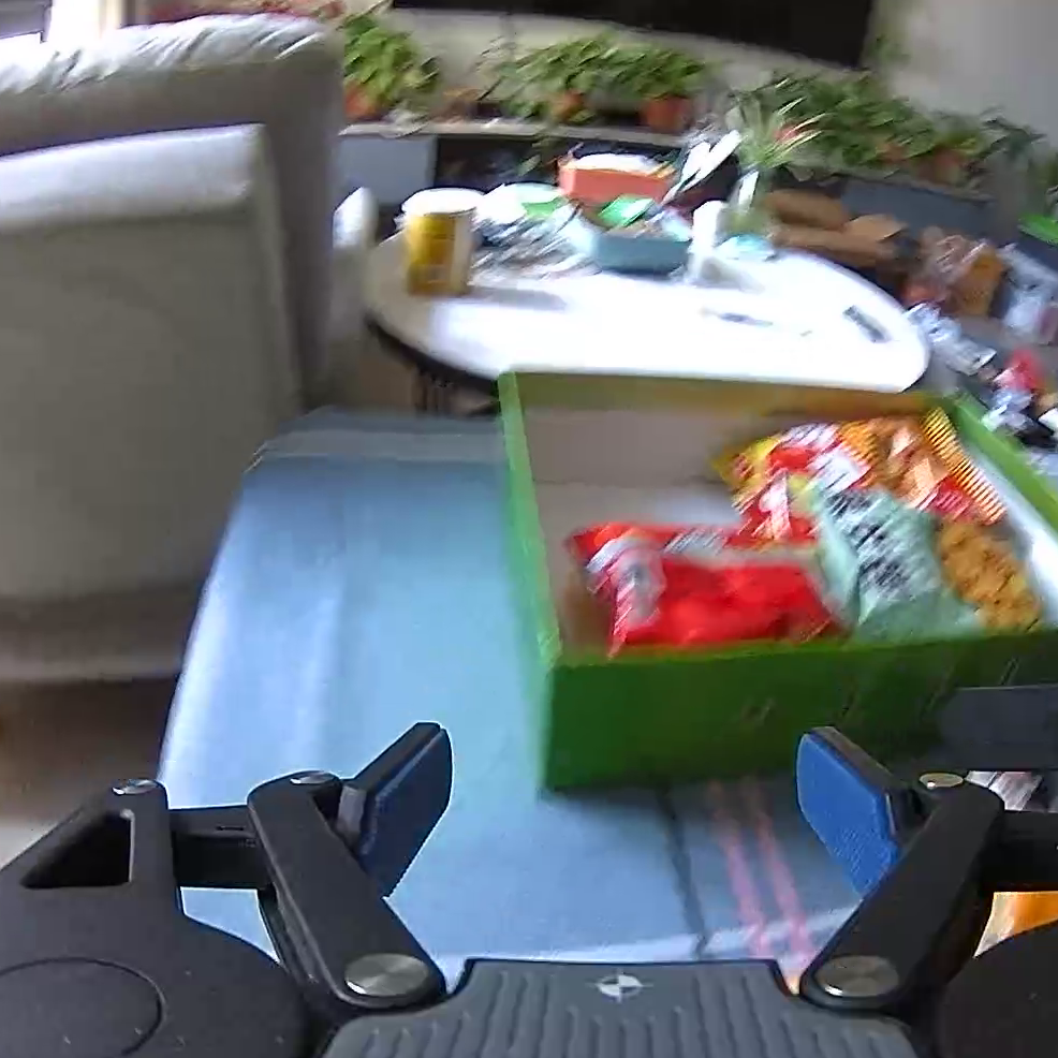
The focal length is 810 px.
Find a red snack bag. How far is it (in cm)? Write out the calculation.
Location: (687, 587)
Edge pixels: (590, 588), (813, 576)
Apparent span = sqrt((813 - 590)^2 + (588 - 576)^2) = 223 px
Actual span: about 8.7 cm
Distance = focal length * actual span / apparent span = 810 * 8.7 / 223 = 31.6 cm
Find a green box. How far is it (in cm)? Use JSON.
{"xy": [592, 447], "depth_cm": 42.9}
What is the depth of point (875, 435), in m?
0.419
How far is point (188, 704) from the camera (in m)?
0.282
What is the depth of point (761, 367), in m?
0.852
